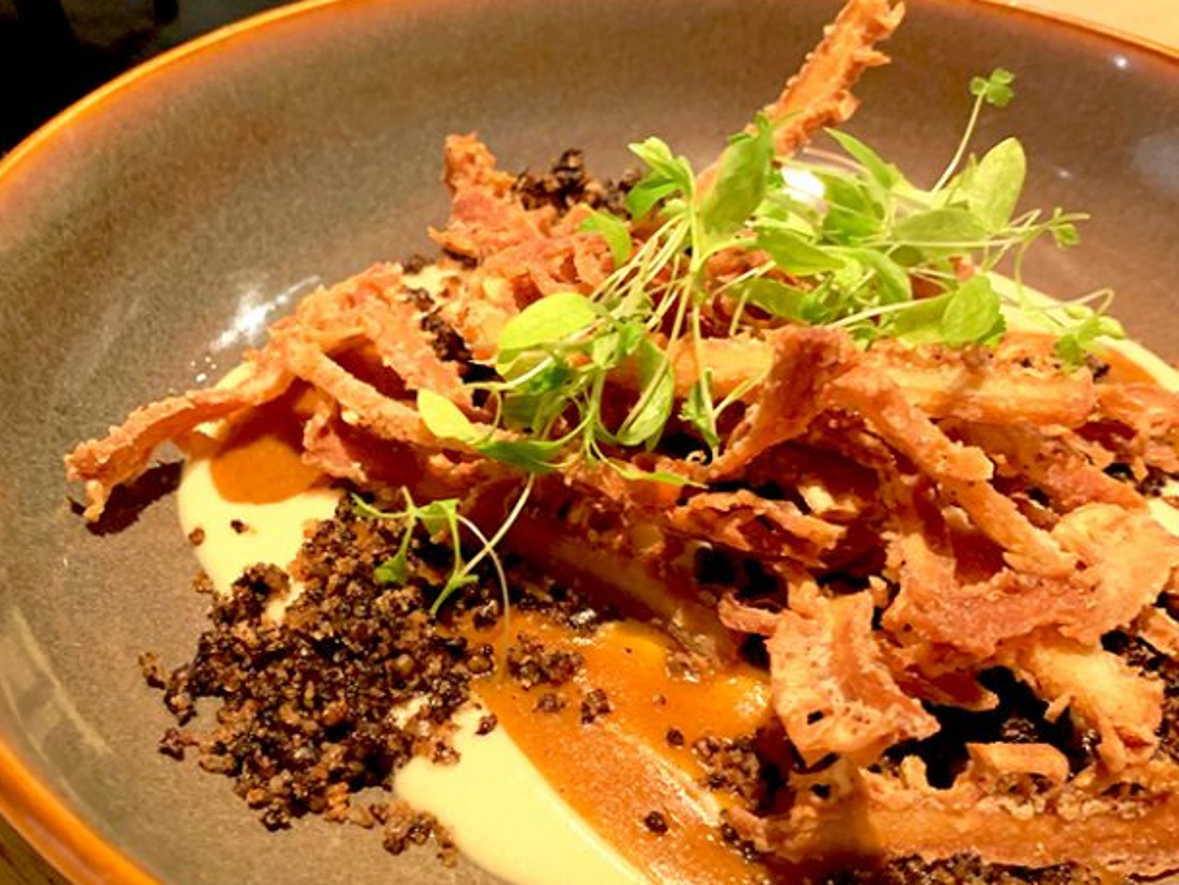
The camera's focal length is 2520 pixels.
is the camera less than 20 inches away from the microgreen sprout at (761, 281)
=> yes
How far off is the spot at pixel (794, 862) from whoever took this picture? Report lengths in inches. Round it.
=> 12 inches
Which is nearer to the camera, would you say: the spot at pixel (967, 90) or the spot at pixel (800, 492)?
=> the spot at pixel (800, 492)
From where this photo was taken, how far away is the spot at pixel (895, 485)? Report lengths in inches. Round it.
=> 13 inches
Please determine how far apart the spot at pixel (967, 90) and the microgreen sprout at (761, 281) are. Report lengths in inches. Round it.
=> 4 inches
How far are the spot at pixel (794, 862) and the spot at pixel (800, 492) from each other? Report lengths in inches. Round it.
=> 2 inches
